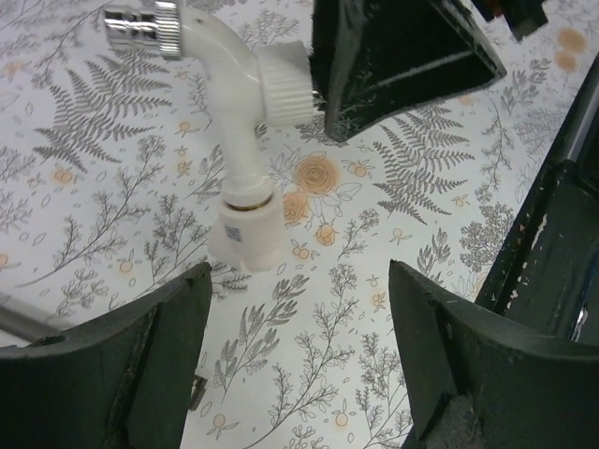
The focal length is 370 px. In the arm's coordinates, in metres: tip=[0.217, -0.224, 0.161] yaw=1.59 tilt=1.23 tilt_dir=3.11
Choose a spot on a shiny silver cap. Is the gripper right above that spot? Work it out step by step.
Shiny silver cap: at (132, 28)
Going straight down, the gripper lands at: (277, 318)
Gap right in the picture ~ -0.070 m
Gap up in the picture ~ 0.086 m
Picture right, in the arm's axes = (cos(yaw), sin(yaw)) = (cos(1.59), sin(1.59)) = (-0.019, 1.000)
Picture up, in the arm's axes = (-sin(yaw), cos(yaw)) = (-1.000, -0.019)
Move = gap right * picture right + gap up * picture up = -0.070 * (-0.019, 1.000) + 0.086 * (-1.000, -0.019) = (-0.085, -0.072) m
Target = tip + move = (0.217, -0.224) + (-0.085, -0.072) = (0.132, -0.296) m
Length of the move = sqrt((-0.085)**2 + (-0.072)**2) = 0.111 m
Lined up (within 0.02 m)? 0.111 >= 0.02, so no
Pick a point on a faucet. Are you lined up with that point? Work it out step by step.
Faucet: at (260, 86)
Going straight down, the gripper lands at: (277, 318)
Gap right in the picture ~ -0.019 m
Gap up in the picture ~ 0.080 m
Picture right, in the arm's axes = (cos(yaw), sin(yaw)) = (cos(1.59), sin(1.59)) = (-0.019, 1.000)
Picture up, in the arm's axes = (-sin(yaw), cos(yaw)) = (-1.000, -0.019)
Move = gap right * picture right + gap up * picture up = -0.019 * (-0.019, 1.000) + 0.080 * (-1.000, -0.019) = (-0.080, -0.021) m
Target = tip + move = (0.217, -0.224) + (-0.080, -0.021) = (0.137, -0.245) m
Length of the move = sqrt((-0.080)**2 + (-0.021)**2) = 0.083 m
Lined up (within 0.02 m)? 0.083 >= 0.02, so no
